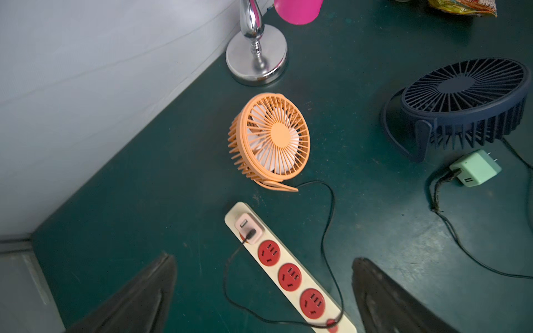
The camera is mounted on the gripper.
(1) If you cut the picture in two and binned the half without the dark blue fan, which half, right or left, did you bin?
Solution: left
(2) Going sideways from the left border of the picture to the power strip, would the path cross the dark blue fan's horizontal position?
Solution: no
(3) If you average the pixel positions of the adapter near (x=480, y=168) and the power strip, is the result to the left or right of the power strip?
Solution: right
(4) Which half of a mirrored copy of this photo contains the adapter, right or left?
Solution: left
